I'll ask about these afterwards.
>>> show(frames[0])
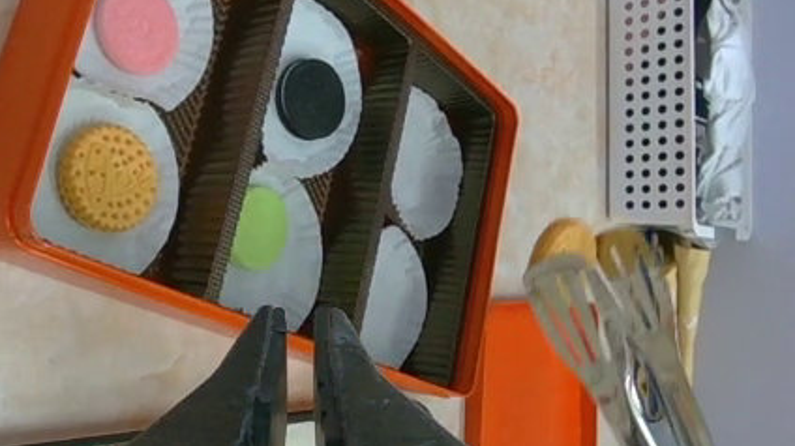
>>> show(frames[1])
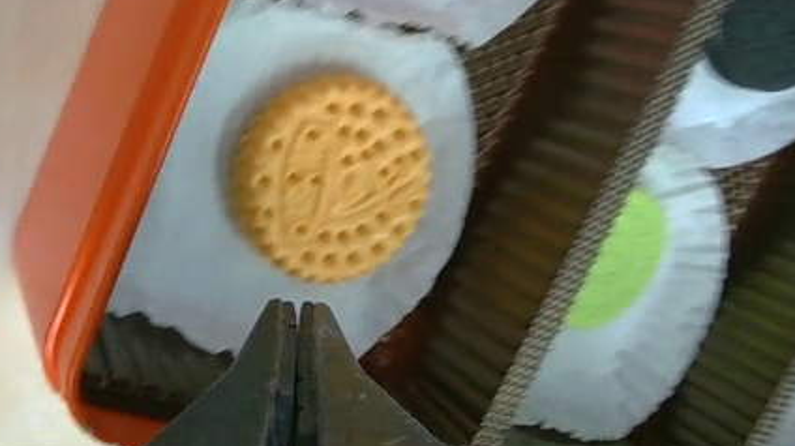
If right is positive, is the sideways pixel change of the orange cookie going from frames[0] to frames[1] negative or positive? positive
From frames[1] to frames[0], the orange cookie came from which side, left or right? right
